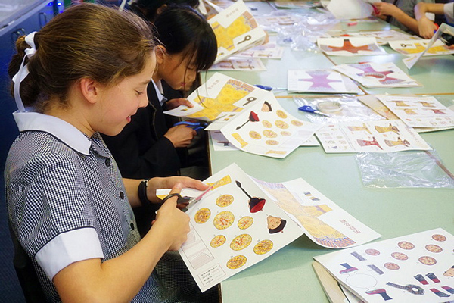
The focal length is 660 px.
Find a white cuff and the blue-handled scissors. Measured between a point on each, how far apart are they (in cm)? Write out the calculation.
White cuff: pixel (69, 250), depth ≈ 113.3 cm
Blue-handled scissors: pixel (193, 125), depth ≈ 181.8 cm
Difference in the image plane ≈ 29.9 cm
Depth difference = 181.8 − 113.3 = 68.5 cm
Total distance = √(difference in the image plane² + depth difference²) = √(29.9² + 68.5²) = 74.7 cm
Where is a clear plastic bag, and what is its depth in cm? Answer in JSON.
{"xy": [342, 113], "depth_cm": 177.9}
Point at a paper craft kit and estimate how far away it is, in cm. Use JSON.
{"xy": [259, 224], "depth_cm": 129.5}
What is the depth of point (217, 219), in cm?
133.4
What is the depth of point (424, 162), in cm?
155.4
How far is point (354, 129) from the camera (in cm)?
168.7
